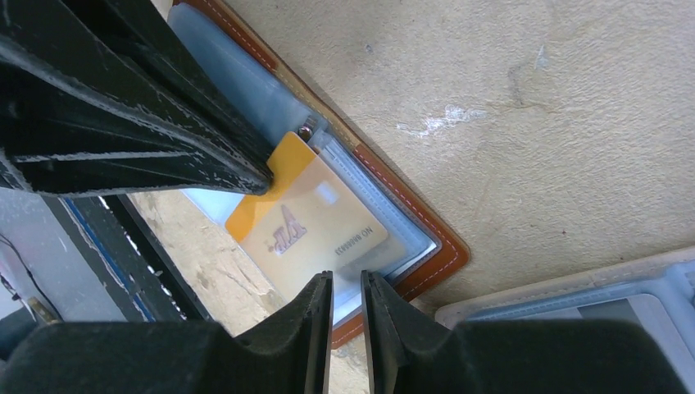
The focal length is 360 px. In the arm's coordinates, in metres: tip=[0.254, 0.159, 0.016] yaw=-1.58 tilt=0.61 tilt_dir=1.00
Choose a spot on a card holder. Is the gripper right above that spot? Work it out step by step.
Card holder: pixel (279, 104)
Where the gripper would land: (351, 262)
Offset right in the image: about -0.036 m
Offset up in the image: about 0.061 m
Image right, in the arm's axes = (cos(yaw), sin(yaw)) = (cos(-1.58), sin(-1.58)) = (-0.009, -1.000)
Image up, in the arm's axes = (-sin(yaw), cos(yaw)) = (1.000, -0.009)
Move = offset right * image right + offset up * image up = -0.036 * (-0.009, -1.000) + 0.061 * (1.000, -0.009) = (0.061, 0.035) m
Target = tip + move = (0.254, 0.159) + (0.061, 0.035) = (0.315, 0.194) m
Distance to move = sqrt(0.061^2 + 0.035^2) = 0.070 m
Lined up (within 0.02 m)? 0.070 >= 0.02, so no
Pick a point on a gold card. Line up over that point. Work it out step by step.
Gold card: pixel (305, 227)
Where the gripper would land: (351, 262)
Offset right in the image: about -0.024 m
Offset up in the image: about 0.009 m
Image right, in the arm's axes = (cos(yaw), sin(yaw)) = (cos(-1.58), sin(-1.58)) = (-0.009, -1.000)
Image up, in the arm's axes = (-sin(yaw), cos(yaw)) = (1.000, -0.009)
Move = offset right * image right + offset up * image up = -0.024 * (-0.009, -1.000) + 0.009 * (1.000, -0.009) = (0.009, 0.024) m
Target = tip + move = (0.254, 0.159) + (0.009, 0.024) = (0.263, 0.183) m
Distance to move = sqrt(0.009^2 + 0.024^2) = 0.026 m
Lined up already (within 0.02 m)? 0.026 >= 0.02, so no
